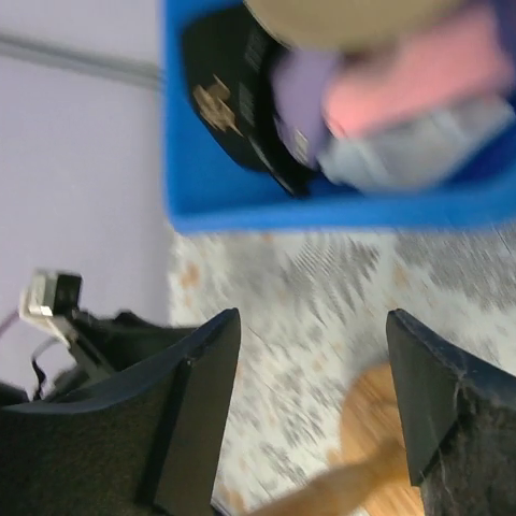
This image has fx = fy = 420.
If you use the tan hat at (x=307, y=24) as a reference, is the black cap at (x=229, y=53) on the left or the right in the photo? left
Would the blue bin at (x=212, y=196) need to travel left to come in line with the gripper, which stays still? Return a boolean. false
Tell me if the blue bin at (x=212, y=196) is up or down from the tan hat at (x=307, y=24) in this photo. down
